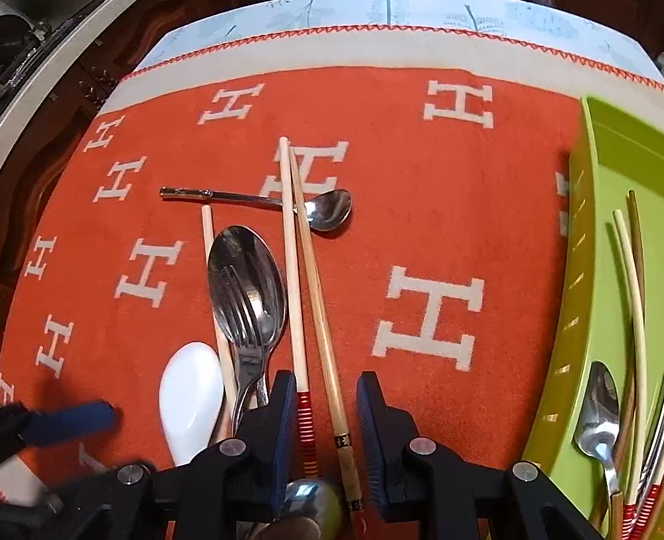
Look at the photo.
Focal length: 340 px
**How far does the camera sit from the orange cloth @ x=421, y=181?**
~7.1 inches

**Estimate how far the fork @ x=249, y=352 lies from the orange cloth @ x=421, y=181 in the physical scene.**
~5.0 inches

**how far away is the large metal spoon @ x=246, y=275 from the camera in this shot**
~6.3 inches

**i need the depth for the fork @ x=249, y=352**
~6.1 inches

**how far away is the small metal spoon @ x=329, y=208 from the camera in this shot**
~6.9 inches

